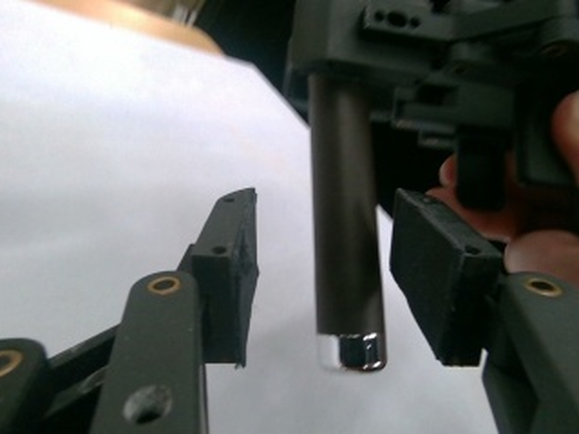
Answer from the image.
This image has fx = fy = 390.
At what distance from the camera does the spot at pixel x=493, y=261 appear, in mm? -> 75 millimeters
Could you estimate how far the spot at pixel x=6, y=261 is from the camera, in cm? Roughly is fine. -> 15 centimeters
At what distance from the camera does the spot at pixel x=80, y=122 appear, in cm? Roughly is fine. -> 23 centimeters
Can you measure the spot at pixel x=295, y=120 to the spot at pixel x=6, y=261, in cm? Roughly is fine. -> 34 centimeters
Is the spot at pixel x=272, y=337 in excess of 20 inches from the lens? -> no
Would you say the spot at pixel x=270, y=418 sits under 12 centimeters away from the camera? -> no
